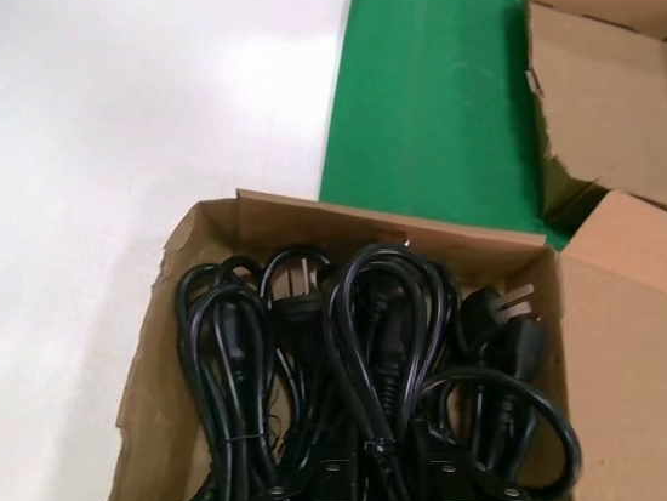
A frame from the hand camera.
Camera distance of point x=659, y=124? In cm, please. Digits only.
40.6

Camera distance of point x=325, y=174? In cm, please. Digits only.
33.0

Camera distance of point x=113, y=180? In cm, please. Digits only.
30.7

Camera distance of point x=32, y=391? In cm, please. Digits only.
24.9

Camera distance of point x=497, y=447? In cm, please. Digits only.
23.0

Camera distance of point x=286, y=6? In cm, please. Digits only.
39.8

